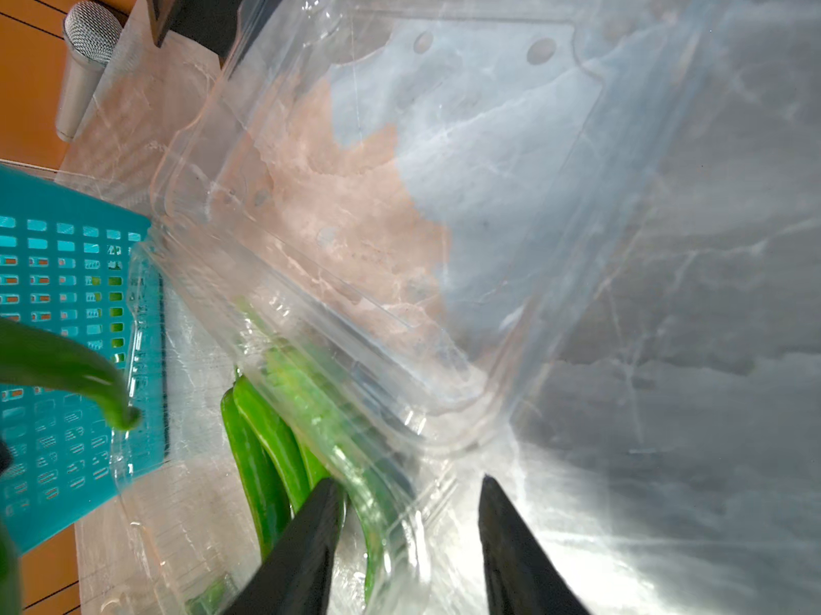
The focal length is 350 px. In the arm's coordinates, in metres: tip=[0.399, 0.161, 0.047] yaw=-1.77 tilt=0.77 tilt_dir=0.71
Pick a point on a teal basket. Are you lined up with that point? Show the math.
Teal basket: at (42, 244)
Where the gripper would land, going straight down: (468, 451)
Error right in the picture ≈ -0.263 m
Error up in the picture ≈ 0.081 m
Picture right, in the arm's axes = (cos(yaw), sin(yaw)) = (cos(-1.77), sin(-1.77)) = (-0.198, -0.980)
Picture up, in the arm's axes = (-sin(yaw), cos(yaw)) = (0.980, -0.198)
Move = error right × picture right + error up × picture up = -0.263 × (-0.198, -0.980) + 0.081 × (0.980, -0.198) = (0.131, 0.242) m
Target = tip + move = (0.399, 0.161) + (0.131, 0.242) = (0.530, 0.403) m
Length of the move = √(0.131² + 0.242²) = 0.275 m
Lined up (within 0.02 m)? 0.275 ≥ 0.02, so no
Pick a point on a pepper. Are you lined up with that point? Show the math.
Pepper: at (257, 470)
Where the gripper would land, going straight down: (468, 451)
Error right in the picture ≈ -0.097 m
Error up in the picture ≈ -0.026 m
Picture right, in the arm's axes = (cos(yaw), sin(yaw)) = (cos(-1.77), sin(-1.77)) = (-0.198, -0.980)
Picture up, in the arm's axes = (-sin(yaw), cos(yaw)) = (0.980, -0.198)
Move = error right × picture right + error up × picture up = -0.097 × (-0.198, -0.980) + (-0.026) × (0.980, -0.198) = (-0.006, 0.100) m
Target = tip + move = (0.399, 0.161) + (-0.006, 0.100) = (0.393, 0.261) m
Length of the move = √((-0.006)² + 0.100²) = 0.100 m
Lined up (within 0.02 m)? 0.100 ≥ 0.02, so no
